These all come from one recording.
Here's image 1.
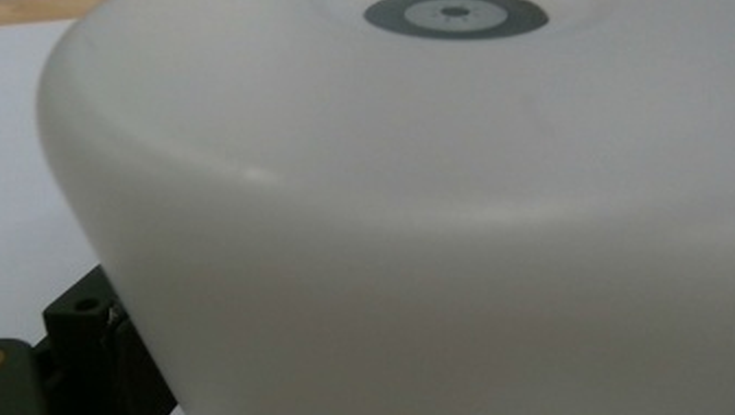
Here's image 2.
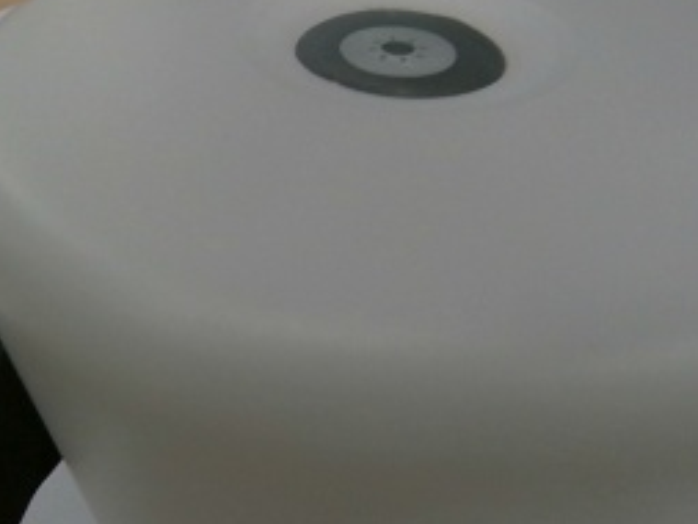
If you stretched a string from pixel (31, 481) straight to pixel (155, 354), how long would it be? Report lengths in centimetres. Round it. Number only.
5
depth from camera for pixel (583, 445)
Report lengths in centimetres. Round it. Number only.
5
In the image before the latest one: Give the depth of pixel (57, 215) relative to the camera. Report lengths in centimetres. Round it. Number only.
20
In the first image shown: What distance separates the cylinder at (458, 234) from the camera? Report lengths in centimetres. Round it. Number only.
4
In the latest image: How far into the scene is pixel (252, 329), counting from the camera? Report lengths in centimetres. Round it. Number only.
5
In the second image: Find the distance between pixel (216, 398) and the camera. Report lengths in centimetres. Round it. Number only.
5
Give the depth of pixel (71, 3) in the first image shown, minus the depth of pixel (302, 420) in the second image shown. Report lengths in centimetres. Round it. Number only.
34
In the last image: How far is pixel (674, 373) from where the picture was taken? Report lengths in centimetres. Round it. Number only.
5
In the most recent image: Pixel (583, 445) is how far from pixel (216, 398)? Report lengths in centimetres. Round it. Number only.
3
